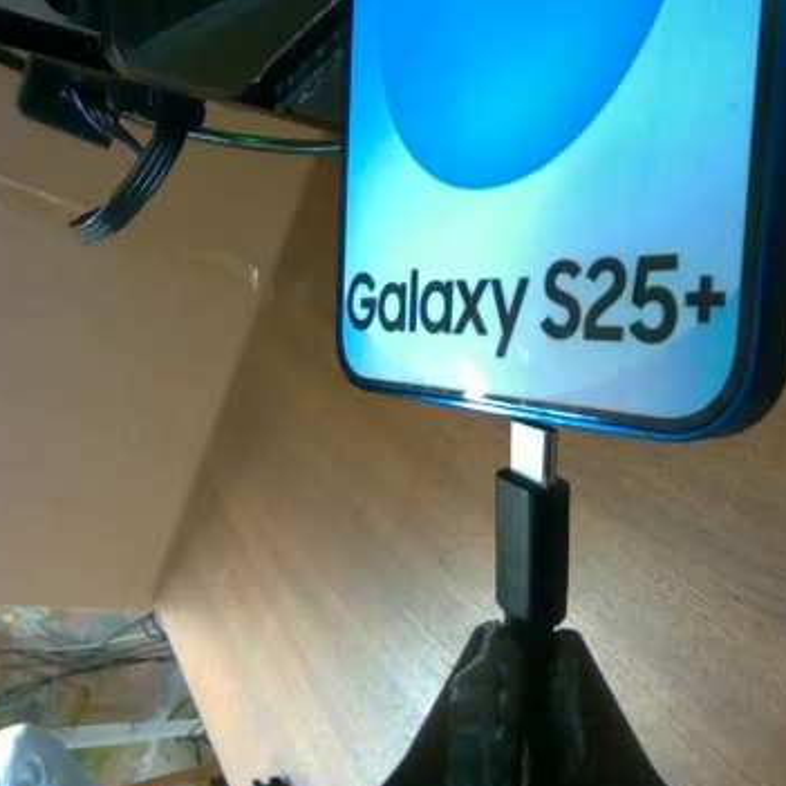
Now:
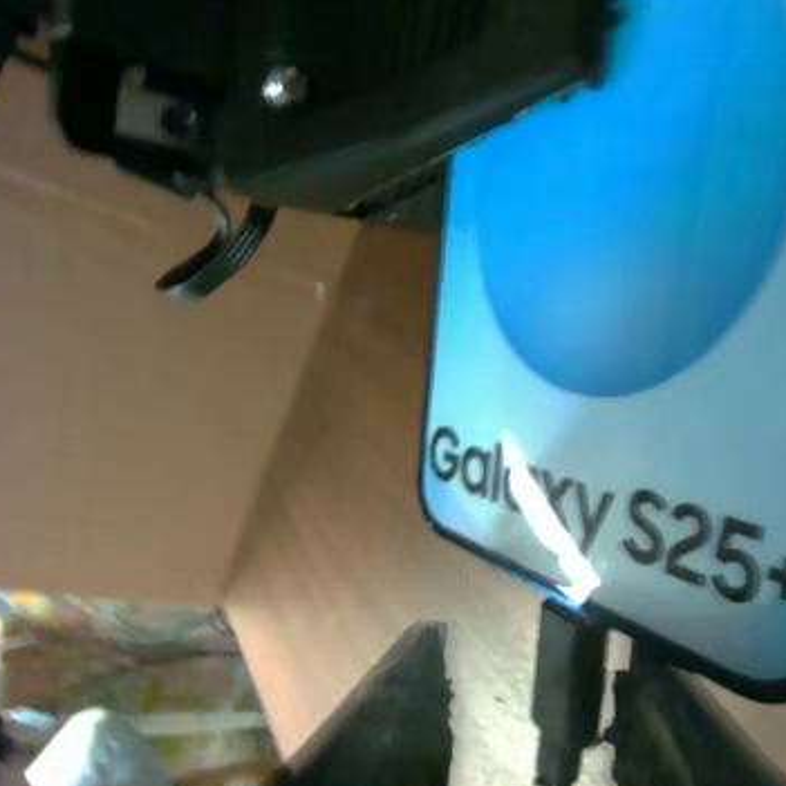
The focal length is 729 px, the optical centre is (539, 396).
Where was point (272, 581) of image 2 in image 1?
[207, 581]
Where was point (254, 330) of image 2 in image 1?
[184, 318]
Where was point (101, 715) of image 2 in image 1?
[22, 729]
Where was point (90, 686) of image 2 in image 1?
[10, 699]
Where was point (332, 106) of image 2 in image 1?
moved
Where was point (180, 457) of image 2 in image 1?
[105, 453]
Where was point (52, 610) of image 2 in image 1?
out of view
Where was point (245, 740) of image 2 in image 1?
[182, 748]
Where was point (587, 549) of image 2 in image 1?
moved
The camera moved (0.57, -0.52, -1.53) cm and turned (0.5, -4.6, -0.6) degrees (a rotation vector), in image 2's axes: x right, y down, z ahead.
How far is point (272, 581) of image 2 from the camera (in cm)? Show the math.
Same point in image 1: (207, 581)
Lens distortion: small
Without the rotation = (207, 581) rotated by (-0.5, 4.6, 0.6) degrees = (273, 579)
Shift in y = 579 − 581 = -2 px, too small to triangulate
Depth ≈ 75.8 cm
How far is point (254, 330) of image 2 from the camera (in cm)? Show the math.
Same point in image 1: (184, 318)
Lens distortion: small
Without the rotation = (184, 318) rotated by (-0.5, 4.6, 0.6) degrees = (255, 324)
Shift in y = 324 − 330 = -6 px, too small to triangulate
Depth ≈ 78.5 cm
